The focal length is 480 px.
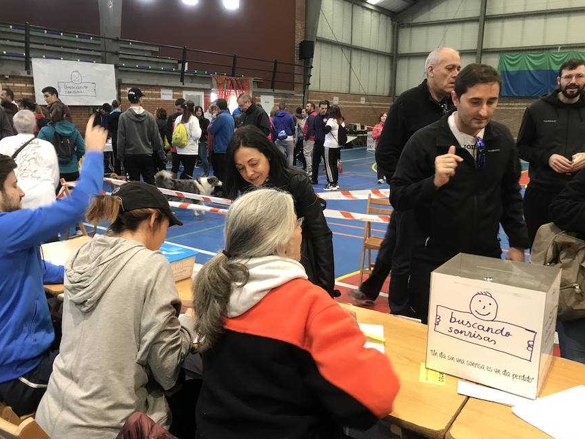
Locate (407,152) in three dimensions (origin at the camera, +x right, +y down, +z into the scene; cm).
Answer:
(54, -32, 229)

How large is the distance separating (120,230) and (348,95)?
19965 millimetres

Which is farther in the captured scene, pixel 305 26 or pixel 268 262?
pixel 305 26

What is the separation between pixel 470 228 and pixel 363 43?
20.5 m

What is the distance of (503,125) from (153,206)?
63.5 inches

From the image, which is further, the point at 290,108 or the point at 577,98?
the point at 290,108

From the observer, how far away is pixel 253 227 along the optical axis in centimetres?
137

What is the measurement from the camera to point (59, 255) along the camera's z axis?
3135mm

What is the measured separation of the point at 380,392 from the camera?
1.19 m

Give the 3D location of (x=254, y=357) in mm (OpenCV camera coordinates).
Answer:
(-98, 357, 1249)

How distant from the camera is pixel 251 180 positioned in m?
2.55

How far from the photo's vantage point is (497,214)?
2.22m

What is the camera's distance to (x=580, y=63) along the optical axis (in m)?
3.30

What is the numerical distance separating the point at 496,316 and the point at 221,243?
4853 millimetres

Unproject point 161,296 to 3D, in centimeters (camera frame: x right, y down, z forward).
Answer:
(-43, 26, 160)

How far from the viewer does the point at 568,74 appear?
335 centimetres

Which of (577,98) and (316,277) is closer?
(316,277)

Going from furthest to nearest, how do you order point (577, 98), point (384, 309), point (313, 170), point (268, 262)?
point (313, 170)
point (384, 309)
point (577, 98)
point (268, 262)

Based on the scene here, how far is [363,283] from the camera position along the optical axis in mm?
4130

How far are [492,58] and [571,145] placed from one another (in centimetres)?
1846

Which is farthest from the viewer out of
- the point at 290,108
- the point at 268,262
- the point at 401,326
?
the point at 290,108

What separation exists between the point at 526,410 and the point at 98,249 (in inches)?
57.1

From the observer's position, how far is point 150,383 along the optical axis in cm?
173
